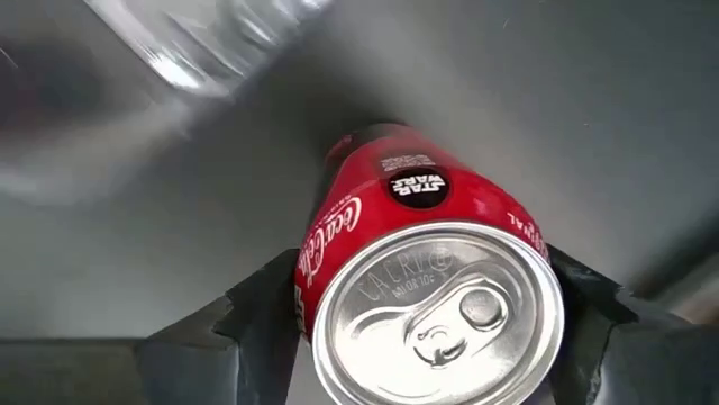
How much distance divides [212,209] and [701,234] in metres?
0.304

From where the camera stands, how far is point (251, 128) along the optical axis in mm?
187

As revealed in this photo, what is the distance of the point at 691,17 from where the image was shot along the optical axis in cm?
18.6

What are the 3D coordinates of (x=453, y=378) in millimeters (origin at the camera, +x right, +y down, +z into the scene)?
(20, 39, 83)

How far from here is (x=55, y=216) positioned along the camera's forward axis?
0.194 meters

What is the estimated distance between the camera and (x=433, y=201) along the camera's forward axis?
0.247ft

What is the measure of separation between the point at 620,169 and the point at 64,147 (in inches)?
11.97

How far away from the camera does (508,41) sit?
182 mm

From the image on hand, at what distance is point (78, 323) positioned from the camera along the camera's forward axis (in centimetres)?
21.8

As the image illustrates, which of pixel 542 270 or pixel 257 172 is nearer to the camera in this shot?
pixel 542 270

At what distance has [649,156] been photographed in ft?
0.694

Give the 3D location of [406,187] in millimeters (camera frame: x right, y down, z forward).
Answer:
(9, -4, 78)

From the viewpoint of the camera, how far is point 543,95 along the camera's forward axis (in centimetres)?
19.3

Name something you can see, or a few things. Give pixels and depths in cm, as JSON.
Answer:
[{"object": "upright red can", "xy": [433, 282], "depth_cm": 7.6}]

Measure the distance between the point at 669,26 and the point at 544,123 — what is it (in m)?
0.076

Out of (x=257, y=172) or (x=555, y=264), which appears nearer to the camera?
(x=555, y=264)

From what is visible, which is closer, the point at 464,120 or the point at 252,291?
the point at 252,291

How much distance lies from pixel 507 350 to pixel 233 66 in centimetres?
16.8
